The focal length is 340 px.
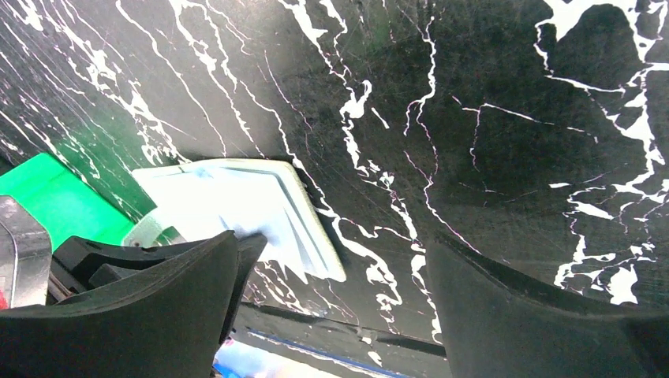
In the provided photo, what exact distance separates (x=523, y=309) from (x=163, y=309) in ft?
0.275

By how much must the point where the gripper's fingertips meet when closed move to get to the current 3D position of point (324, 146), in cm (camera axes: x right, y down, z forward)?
(0.3, -4.1, 2.4)

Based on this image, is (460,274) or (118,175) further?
(118,175)

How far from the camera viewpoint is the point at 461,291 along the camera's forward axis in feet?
0.348

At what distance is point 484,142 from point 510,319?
0.075 meters

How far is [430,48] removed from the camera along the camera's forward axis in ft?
0.385

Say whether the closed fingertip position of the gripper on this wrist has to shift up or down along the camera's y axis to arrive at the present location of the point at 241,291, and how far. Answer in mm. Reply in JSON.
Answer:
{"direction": "down", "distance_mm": 52}

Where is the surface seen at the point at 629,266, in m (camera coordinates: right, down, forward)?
(0.121, 0.030, 0.139)

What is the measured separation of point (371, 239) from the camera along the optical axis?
8.26 inches

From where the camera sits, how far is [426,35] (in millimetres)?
115

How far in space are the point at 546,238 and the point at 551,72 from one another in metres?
0.076

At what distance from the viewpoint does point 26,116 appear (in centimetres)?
34.1

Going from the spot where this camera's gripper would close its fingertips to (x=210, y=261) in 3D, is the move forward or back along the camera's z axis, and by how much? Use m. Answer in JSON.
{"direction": "back", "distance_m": 0.034}

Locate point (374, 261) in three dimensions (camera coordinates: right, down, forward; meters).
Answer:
(0.026, 0.045, 0.223)

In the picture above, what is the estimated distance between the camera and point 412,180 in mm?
162

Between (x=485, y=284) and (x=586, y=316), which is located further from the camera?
(x=485, y=284)

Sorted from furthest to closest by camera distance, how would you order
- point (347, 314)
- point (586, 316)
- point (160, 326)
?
point (347, 314) → point (160, 326) → point (586, 316)

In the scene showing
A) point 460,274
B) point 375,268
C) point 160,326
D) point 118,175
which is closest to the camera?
point 160,326

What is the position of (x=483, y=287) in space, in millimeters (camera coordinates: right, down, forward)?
(39, 25, 91)

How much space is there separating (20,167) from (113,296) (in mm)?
409

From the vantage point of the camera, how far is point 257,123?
185mm

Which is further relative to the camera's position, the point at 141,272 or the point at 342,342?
the point at 342,342

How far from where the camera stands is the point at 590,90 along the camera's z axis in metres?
0.104

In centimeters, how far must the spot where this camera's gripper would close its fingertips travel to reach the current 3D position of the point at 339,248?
8.7

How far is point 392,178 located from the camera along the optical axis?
0.167 meters

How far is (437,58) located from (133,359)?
123mm

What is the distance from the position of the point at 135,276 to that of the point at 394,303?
0.195 meters
